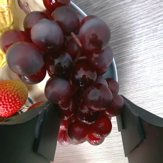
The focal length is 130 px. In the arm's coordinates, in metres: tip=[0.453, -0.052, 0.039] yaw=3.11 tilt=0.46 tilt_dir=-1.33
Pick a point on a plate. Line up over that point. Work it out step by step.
Plate: at (112, 72)
Where the gripper would land: (90, 97)
Error right in the picture ≈ 0.023 m
Error up in the picture ≈ 0.029 m
Picture right, in the arm's axes = (cos(yaw), sin(yaw)) = (cos(3.11), sin(3.11)) = (-1.000, 0.032)
Picture up, in the arm's axes = (-sin(yaw), cos(yaw)) = (-0.032, -1.000)
Move = error right * picture right + error up * picture up = 0.023 * (-1.000, 0.032) + 0.029 * (-0.032, -1.000) = (-0.024, -0.028) m
Target = tip + move = (0.453, -0.052) + (-0.024, -0.028) = (0.429, -0.080) m
Distance to move = sqrt((-0.024)^2 + (-0.028)^2) = 0.037 m
Lined up before moving (within 0.02 m)? 0.037 >= 0.02, so no
